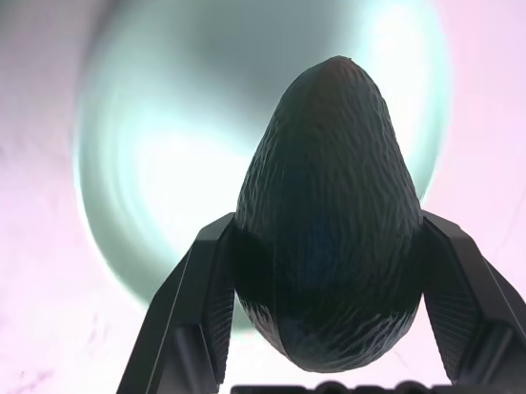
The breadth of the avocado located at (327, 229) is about 5.1 centimetres.
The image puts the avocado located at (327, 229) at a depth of 8.7 centimetres.
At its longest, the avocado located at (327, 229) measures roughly 8.6 centimetres.
